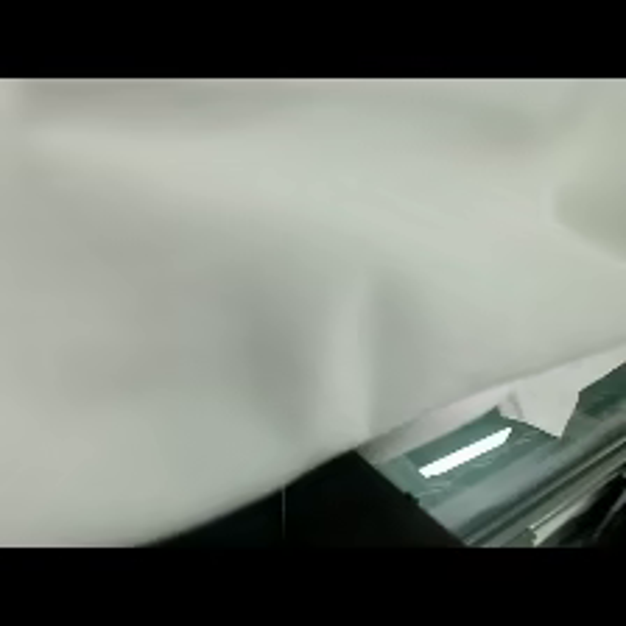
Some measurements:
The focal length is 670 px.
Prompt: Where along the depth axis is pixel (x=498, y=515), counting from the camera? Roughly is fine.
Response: 36 centimeters

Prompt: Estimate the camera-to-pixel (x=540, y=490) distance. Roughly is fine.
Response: 38 centimeters

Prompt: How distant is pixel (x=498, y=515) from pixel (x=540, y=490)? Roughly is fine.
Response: 3 centimeters

